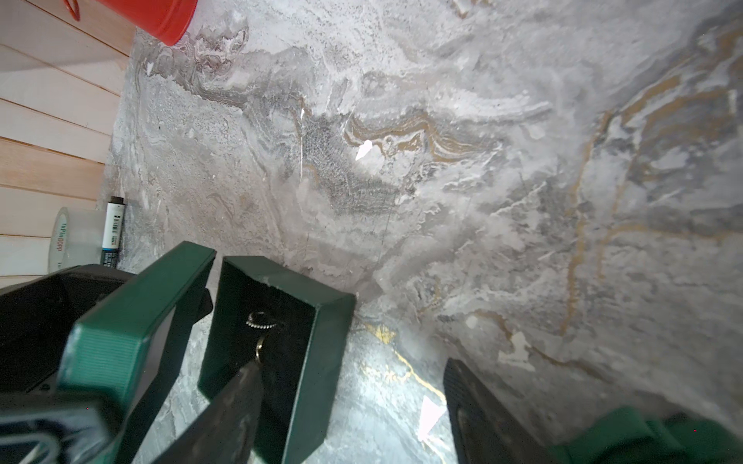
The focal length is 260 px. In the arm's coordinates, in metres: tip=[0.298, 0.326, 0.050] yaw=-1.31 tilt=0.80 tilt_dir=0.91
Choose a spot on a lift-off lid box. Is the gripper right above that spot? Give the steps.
Lift-off lid box: at (321, 341)
Spot straight below the gripper: (401, 348)
Offset right in the picture ≈ -0.030 m
Offset up in the picture ≈ 0.005 m
Picture right, in the arm's axes = (cos(yaw), sin(yaw)) = (cos(-1.31), sin(-1.31)) = (0.258, -0.966)
Picture up, in the arm's axes = (-sin(yaw), cos(yaw)) = (0.966, 0.258)
Move = offset right · picture right + offset up · picture up = -0.030 · (0.258, -0.966) + 0.005 · (0.966, 0.258) = (-0.003, 0.030) m
Target = tip + move = (0.298, 0.326) + (-0.003, 0.030) = (0.295, 0.356) m
Distance to move = √((-0.003)² + 0.030²) = 0.030 m
Lined up (within 0.02 m)? 0.030 ≥ 0.02, so no
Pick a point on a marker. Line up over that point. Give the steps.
Marker: at (112, 233)
Spot straight below the gripper: (401, 348)
Offset right in the picture ≈ -0.393 m
Offset up in the picture ≈ 0.078 m
Picture right, in the arm's axes = (cos(yaw), sin(yaw)) = (cos(-1.31), sin(-1.31)) = (0.258, -0.966)
Picture up, in the arm's axes = (-sin(yaw), cos(yaw)) = (0.966, 0.258)
Move = offset right · picture right + offset up · picture up = -0.393 · (0.258, -0.966) + 0.078 · (0.966, 0.258) = (-0.026, 0.400) m
Target = tip + move = (0.298, 0.326) + (-0.026, 0.400) = (0.272, 0.726) m
Distance to move = √((-0.026)² + 0.400²) = 0.401 m
Lined up before the move (within 0.02 m)? 0.401 ≥ 0.02, so no
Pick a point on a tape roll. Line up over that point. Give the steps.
Tape roll: at (72, 236)
Spot straight below the gripper: (401, 348)
Offset right in the picture ≈ -0.435 m
Offset up in the picture ≈ 0.074 m
Picture right, in the arm's axes = (cos(yaw), sin(yaw)) = (cos(-1.31), sin(-1.31)) = (0.258, -0.966)
Picture up, in the arm's axes = (-sin(yaw), cos(yaw)) = (0.966, 0.258)
Move = offset right · picture right + offset up · picture up = -0.435 · (0.258, -0.966) + 0.074 · (0.966, 0.258) = (-0.041, 0.439) m
Target = tip + move = (0.298, 0.326) + (-0.041, 0.439) = (0.257, 0.765) m
Distance to move = √((-0.041)² + 0.439²) = 0.441 m
Lined up before the move (within 0.02 m)? 0.441 ≥ 0.02, so no
